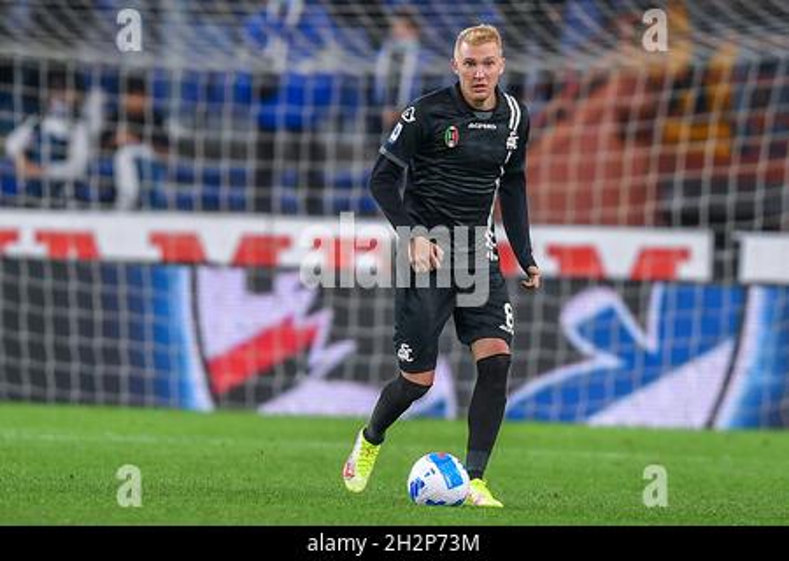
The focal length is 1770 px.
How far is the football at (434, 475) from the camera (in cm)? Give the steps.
Opposite edges: (407, 479), (469, 479)
Physical size ≈ 25.7 cm
Size in the image = 469 − 407 = 62 px
Distance from the camera = focal length × physical size ÷ size in the image = 1770 × 25.7 ÷ 62 = 733.7 cm
